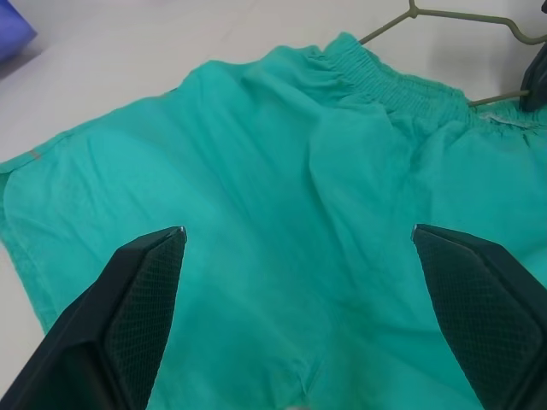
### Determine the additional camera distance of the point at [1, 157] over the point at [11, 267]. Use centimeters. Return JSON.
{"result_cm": 6.6}

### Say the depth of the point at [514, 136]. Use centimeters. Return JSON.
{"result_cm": 22.9}

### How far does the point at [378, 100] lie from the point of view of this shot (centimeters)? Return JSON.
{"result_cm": 26.5}

